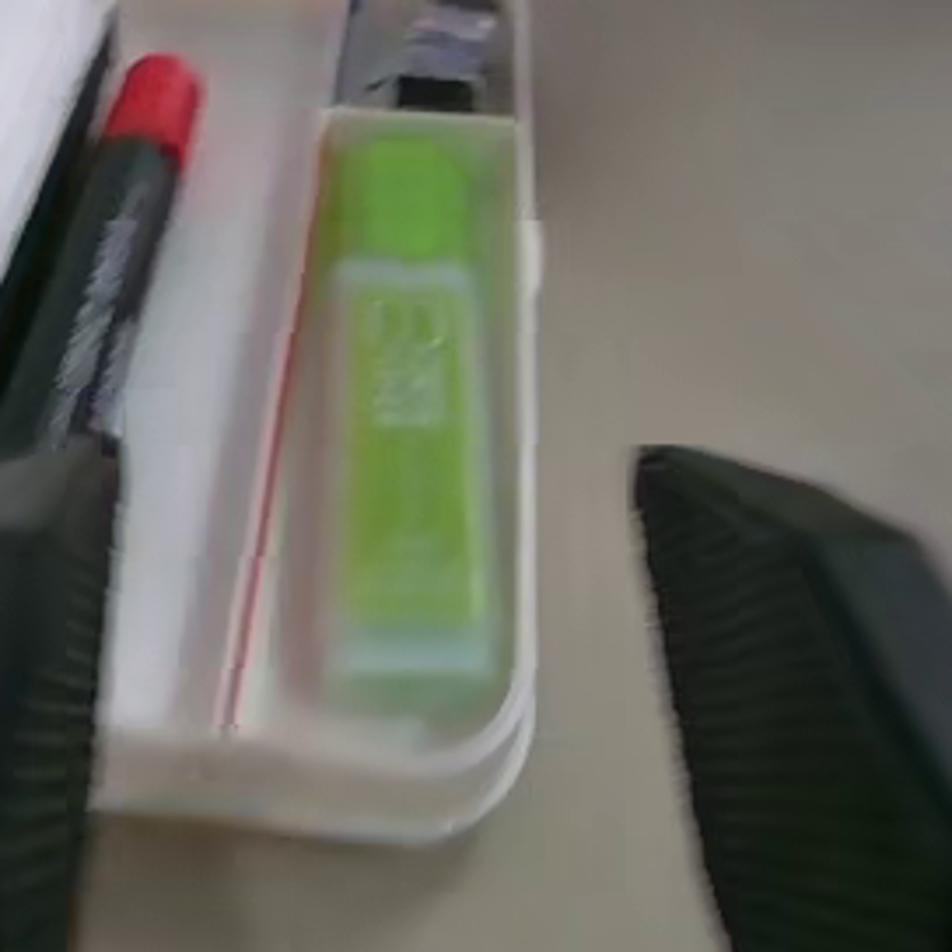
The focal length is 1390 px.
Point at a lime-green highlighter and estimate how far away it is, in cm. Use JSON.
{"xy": [411, 631], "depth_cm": 17.5}
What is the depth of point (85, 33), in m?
0.253
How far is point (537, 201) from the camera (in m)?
0.247
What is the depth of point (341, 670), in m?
0.174
